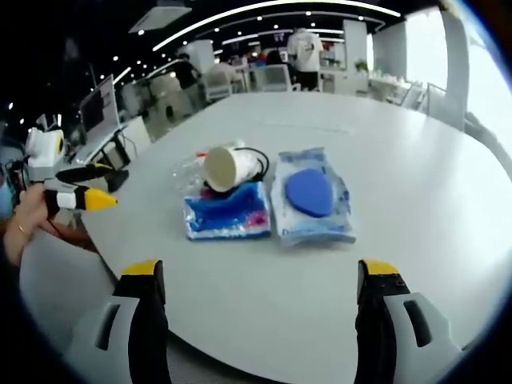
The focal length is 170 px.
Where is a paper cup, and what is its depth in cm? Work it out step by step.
Position in the image: (228, 167)
Opposite edges: (220, 147), (239, 184)
Apparent span = √((239 - 220)² + (184 - 147)²) = 42 px
True span ≈ 6.4 cm
Distance from the camera = focal length × true span / apparent span = 170 × 6.4 / 42 = 25.9 cm
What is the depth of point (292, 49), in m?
1.798
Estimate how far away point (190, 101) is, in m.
3.014
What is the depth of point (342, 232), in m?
0.192
